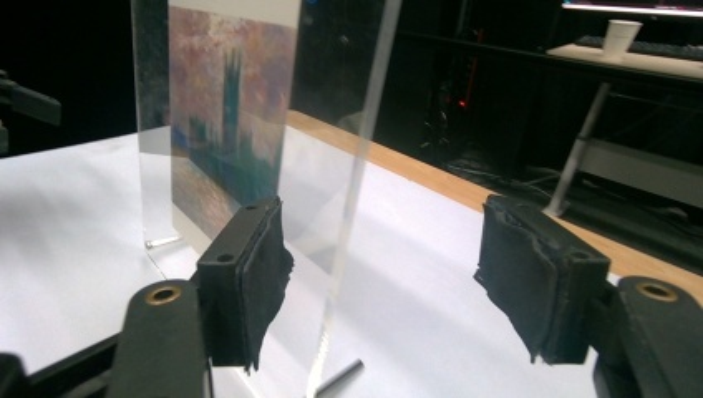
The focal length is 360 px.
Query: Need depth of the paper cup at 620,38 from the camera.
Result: Approx. 1.056 meters
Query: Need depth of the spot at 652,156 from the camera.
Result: Approx. 1.393 meters
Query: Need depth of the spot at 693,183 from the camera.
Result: Approx. 1.316 meters
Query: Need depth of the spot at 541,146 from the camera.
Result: Approx. 1.875 meters
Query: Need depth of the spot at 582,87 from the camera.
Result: Approx. 1.695 meters
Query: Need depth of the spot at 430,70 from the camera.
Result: Approx. 1.639 meters
